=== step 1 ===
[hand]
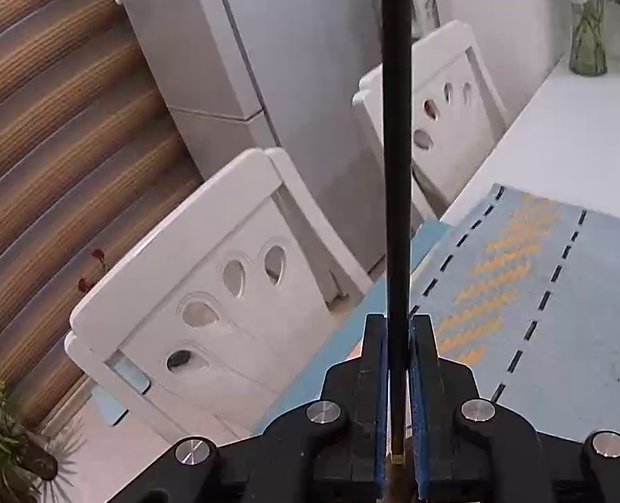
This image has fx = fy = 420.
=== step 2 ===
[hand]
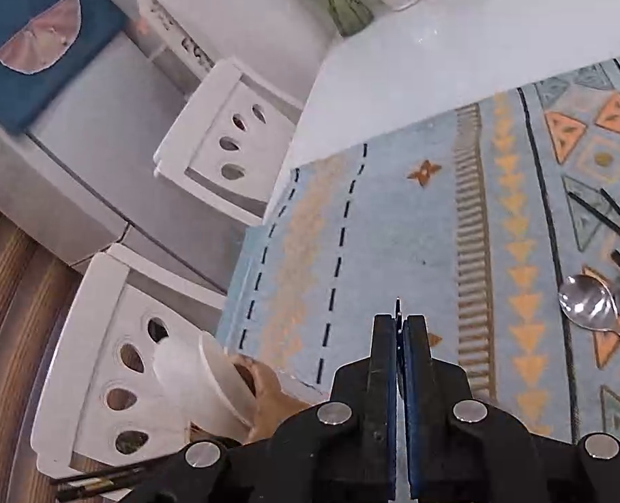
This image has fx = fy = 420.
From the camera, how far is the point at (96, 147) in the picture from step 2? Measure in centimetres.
103.1 cm
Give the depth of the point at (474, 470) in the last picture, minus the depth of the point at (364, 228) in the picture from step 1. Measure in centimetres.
-137.0 cm
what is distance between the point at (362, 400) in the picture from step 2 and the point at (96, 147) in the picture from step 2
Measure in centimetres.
116.4 cm
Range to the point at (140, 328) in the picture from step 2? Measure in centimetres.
60.5 cm
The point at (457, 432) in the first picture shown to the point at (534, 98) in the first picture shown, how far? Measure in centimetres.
83.8 cm
